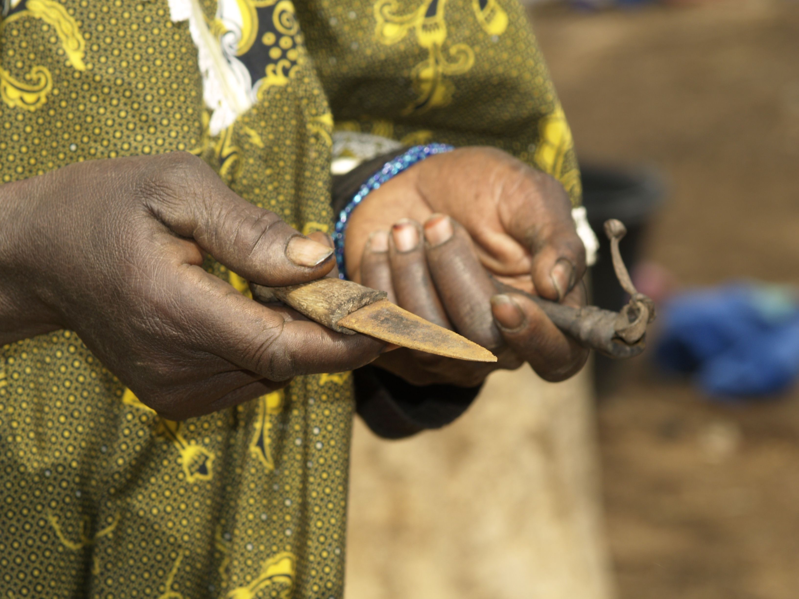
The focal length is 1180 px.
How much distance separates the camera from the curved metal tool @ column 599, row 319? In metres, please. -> 0.463 m
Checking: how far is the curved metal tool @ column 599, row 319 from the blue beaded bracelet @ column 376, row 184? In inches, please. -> 4.8 in
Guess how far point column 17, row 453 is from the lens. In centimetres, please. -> 44.2 cm
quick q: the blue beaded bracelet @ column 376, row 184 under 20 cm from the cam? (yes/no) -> no
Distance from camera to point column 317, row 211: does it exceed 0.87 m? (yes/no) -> no
